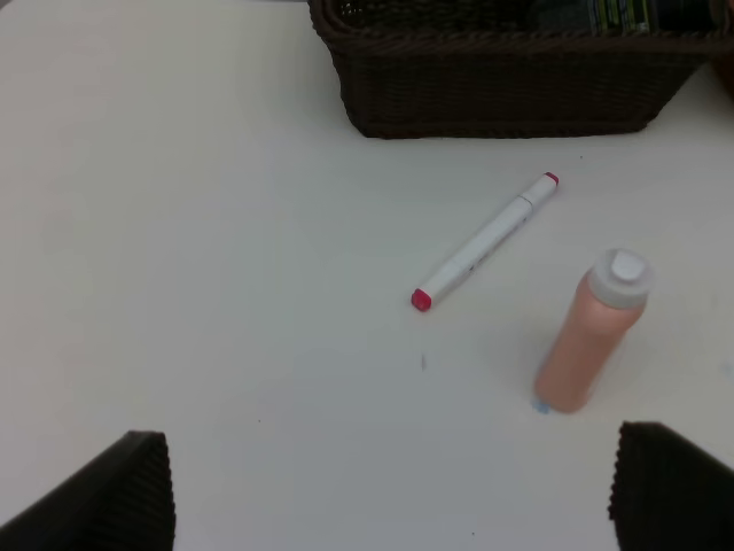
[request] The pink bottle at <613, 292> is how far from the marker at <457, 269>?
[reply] ~14.3 centimetres
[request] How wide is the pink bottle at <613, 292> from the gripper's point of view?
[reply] ~2.8 centimetres
